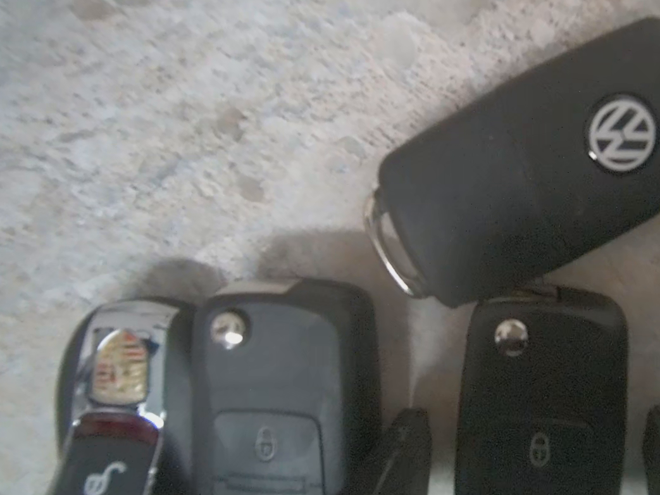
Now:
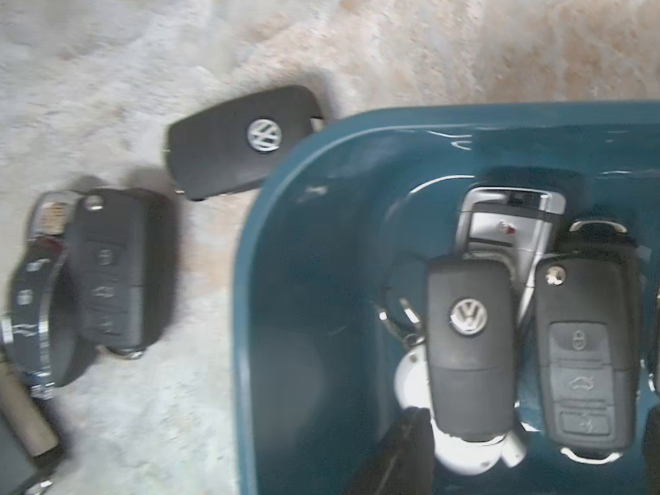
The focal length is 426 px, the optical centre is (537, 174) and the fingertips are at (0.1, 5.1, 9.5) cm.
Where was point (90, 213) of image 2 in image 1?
[220, 351]
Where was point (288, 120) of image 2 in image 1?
out of view
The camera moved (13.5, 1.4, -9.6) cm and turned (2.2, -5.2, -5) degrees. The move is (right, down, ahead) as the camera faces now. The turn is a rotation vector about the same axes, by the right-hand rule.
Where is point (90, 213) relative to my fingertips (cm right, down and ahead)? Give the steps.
In image 1: (220, 351)
Lens distortion: small
With the camera's turn undone = (220, 351) rotated by (-2.2, 5.2, 5) degrees = (258, 333)
Parallax in x = 258 - 90 = 168 px
Pixels from centre = 258 - 537 = -279 px
Depth = (focal length * move right - pixels from centre * move ahead) / parallax = (426 * 13.5 - (-279) * (-9.6)) / 168 = (5751 - 2678.4) / 168 = 3072.6 / 168 = 18.3 cm
Right of the camera ≈ -19.3 cm
Down from the camera ≈ 1.5 cm
From the fingertips = (right, down, depth) - fingertips = (-19.3, 1.5, 18.3) - (0.1, 5.1, 9.5) = (-19.4, -3.6, 8.8) cm
Is that point where the fingertips would close? no
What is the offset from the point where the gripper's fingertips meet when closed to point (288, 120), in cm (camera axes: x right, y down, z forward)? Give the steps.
In image 1: out of view, so can't triangulate
Depth by eye ≈ 16.9 cm
Right of the camera ≈ -9.8 cm
Down from the camera ≈ -2.0 cm
From the fingertips = (right, down, depth) - fingertips = (-9.8, -2.0, 16.9) - (0.1, 5.1, 9.5) = (-9.9, -7.1, 7.4) cm
Is that point where the fingertips would close? no
